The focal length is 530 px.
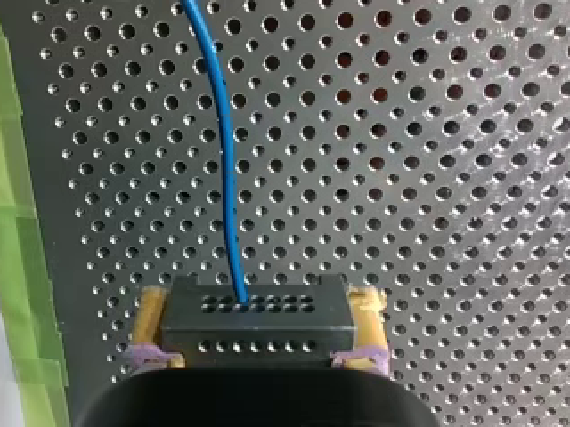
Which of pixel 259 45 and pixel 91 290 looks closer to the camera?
pixel 259 45

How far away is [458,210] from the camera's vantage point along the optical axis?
0.336 metres

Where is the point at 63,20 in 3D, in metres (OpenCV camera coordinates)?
(-0.120, -0.105, 0.288)

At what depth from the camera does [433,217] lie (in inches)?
13.24

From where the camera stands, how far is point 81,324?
0.382m

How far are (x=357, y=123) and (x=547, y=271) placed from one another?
156mm

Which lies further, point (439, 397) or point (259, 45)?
point (439, 397)

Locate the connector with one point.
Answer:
(252, 315)

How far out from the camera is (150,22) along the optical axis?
0.939 feet

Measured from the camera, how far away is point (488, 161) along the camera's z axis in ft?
1.044

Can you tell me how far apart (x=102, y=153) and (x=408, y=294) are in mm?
218

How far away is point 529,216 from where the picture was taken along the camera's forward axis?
0.333 m

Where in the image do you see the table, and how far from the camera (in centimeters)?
(451, 178), 32.3 centimeters

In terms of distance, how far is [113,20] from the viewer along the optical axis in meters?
0.286

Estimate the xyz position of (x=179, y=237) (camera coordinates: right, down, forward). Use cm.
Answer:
(-7.0, 1.6, 35.0)

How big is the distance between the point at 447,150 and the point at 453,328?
0.128 metres

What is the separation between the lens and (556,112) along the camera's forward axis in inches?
11.56

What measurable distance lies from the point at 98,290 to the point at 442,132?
0.824 ft
